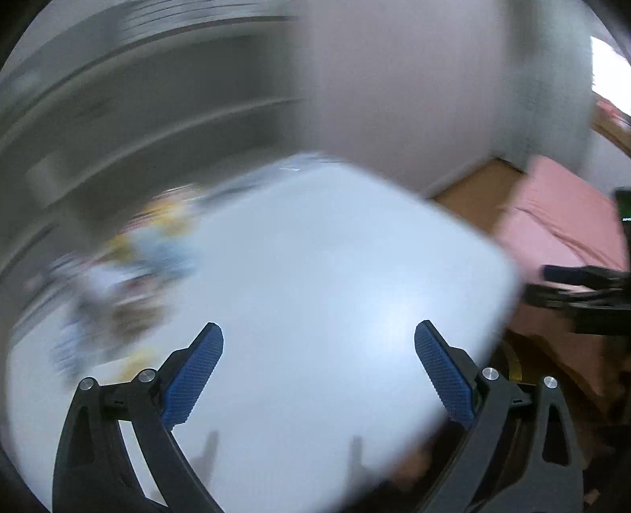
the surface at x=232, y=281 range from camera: 9.7 in.
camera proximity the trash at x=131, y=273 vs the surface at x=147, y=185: The trash at x=131, y=273.
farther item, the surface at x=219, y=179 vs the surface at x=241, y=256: The surface at x=219, y=179.
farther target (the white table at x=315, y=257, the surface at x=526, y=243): The surface at x=526, y=243.
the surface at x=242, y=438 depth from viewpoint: 5.4 in.
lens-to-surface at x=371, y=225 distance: 11.7 in.
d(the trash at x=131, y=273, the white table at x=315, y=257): 8.2 in.
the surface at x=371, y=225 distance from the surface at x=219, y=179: 11.7 in.
